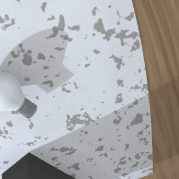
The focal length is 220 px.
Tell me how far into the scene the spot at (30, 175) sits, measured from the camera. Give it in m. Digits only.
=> 0.20
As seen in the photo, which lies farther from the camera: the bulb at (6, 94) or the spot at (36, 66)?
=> spot at (36, 66)
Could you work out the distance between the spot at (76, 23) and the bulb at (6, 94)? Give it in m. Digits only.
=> 0.08
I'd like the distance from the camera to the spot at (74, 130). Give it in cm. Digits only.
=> 22
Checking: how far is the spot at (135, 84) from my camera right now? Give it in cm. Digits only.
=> 21
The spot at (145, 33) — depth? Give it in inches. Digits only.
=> 7
